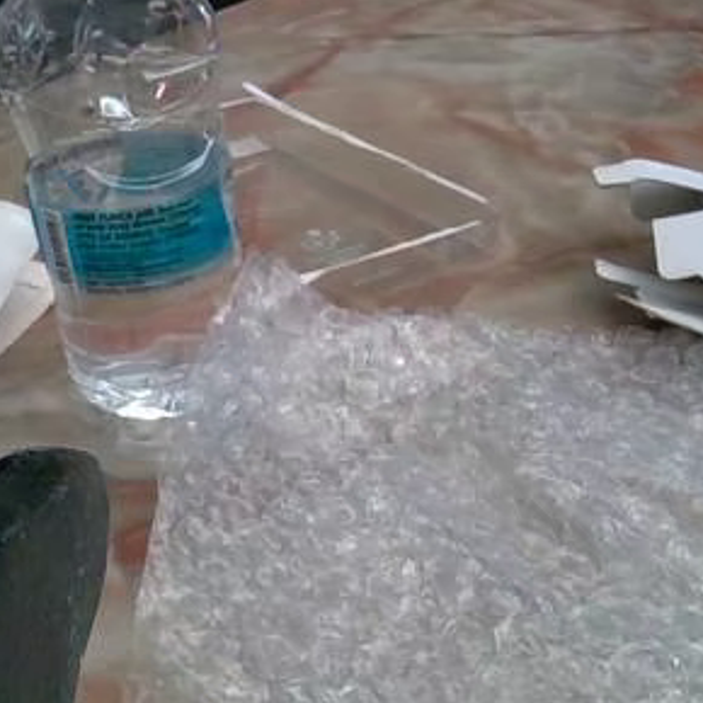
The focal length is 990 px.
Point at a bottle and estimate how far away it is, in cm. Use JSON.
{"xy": [105, 32], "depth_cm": 22.0}
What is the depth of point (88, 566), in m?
0.098
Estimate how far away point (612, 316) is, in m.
0.287
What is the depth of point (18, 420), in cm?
26.7
